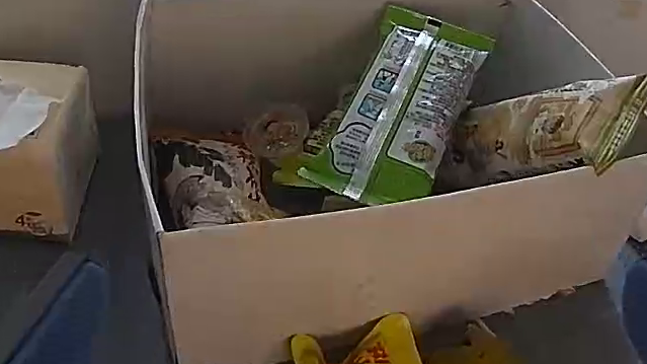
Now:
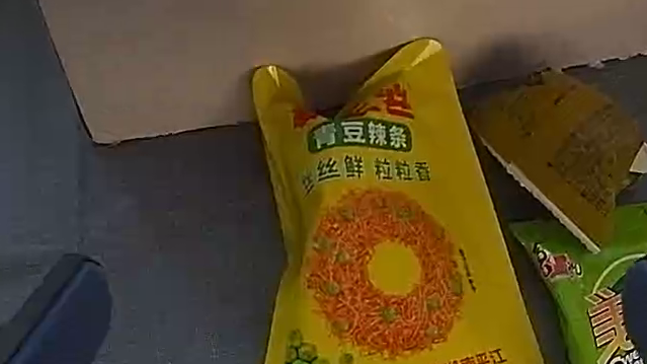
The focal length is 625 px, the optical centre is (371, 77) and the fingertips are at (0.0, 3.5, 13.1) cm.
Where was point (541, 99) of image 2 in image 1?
[470, 355]
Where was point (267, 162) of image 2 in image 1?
out of view
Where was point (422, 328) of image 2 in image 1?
out of view
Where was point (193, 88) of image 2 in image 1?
[252, 347]
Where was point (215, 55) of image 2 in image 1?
[269, 330]
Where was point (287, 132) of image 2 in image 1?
out of view
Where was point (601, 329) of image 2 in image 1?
out of view
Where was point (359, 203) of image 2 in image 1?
out of view
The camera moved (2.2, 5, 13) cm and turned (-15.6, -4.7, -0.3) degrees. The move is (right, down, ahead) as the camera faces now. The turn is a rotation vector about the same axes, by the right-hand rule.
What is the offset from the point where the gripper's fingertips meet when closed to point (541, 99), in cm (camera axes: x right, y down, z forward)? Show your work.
Same point in image 1: (470, 355)
Lens distortion: too large to triangulate
Depth by eye: about 19.9 cm
Right of the camera = (x - centre x) * depth / focal length = (541 - 371) * 19.9 / 625 = 5.4 cm
Down from the camera = (y - centre y) * depth / focal length = (99 - 77) * 19.9 / 625 = 0.7 cm
Offset = (right, down, depth) - fingertips = (5.4, 0.7, 19.9) - (0.0, 3.5, 13.1) = (5.4, -2.8, 6.8) cm
If I closed now, would that point be between the fingertips? no
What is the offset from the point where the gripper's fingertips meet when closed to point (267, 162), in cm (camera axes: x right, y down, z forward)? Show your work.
Same point in image 1: out of view, so can't triangulate
Depth by eye: about 19.0 cm
Right of the camera = (x - centre x) * depth / focal length = (267 - 371) * 19.0 / 625 = -3.2 cm
Down from the camera = (y - centre y) * depth / focal length = (162 - 77) * 19.0 / 625 = 2.6 cm
Offset = (right, down, depth) - fingertips = (-3.2, 2.6, 19.0) - (0.0, 3.5, 13.1) = (-3.2, -0.9, 5.9) cm
If I closed now, would that point be between the fingertips? no
